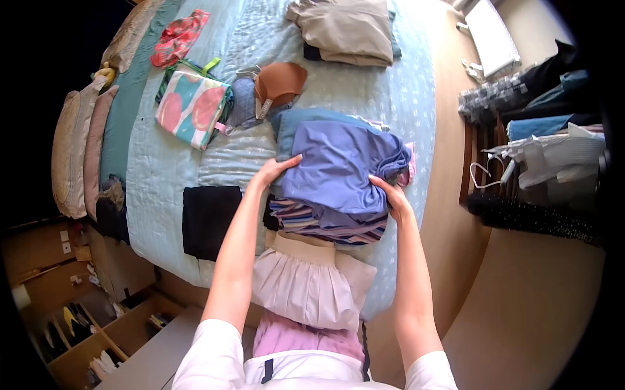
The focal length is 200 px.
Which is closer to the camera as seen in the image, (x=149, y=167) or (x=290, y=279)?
(x=290, y=279)

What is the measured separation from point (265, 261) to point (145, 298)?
175.5 cm

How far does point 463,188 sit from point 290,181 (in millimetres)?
1249

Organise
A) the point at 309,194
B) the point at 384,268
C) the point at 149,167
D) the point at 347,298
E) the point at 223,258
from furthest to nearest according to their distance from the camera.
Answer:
the point at 149,167
the point at 384,268
the point at 347,298
the point at 309,194
the point at 223,258

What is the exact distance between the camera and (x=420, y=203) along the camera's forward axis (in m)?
0.53

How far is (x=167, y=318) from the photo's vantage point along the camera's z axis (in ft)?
3.91

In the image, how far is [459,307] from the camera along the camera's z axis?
3.434 ft

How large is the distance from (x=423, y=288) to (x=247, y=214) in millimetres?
368

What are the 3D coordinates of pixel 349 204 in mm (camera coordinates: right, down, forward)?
(96, 9, 420)

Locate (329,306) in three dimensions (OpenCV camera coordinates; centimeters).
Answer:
(6.4, 27.8, 46.9)

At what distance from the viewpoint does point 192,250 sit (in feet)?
1.92

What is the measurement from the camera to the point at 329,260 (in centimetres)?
49.9

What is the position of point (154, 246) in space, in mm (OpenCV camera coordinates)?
(-623, 194, 652)

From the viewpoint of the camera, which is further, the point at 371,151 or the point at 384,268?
the point at 384,268

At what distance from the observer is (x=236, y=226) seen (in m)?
0.36

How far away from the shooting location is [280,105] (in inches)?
20.96

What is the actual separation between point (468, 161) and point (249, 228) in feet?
4.65

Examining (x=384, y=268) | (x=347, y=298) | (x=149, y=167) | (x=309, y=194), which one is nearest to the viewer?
(x=309, y=194)

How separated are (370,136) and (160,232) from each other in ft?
2.60

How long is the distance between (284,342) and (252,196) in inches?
17.72

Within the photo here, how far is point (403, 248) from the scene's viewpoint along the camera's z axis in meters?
0.37

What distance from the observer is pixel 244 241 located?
34.6 centimetres
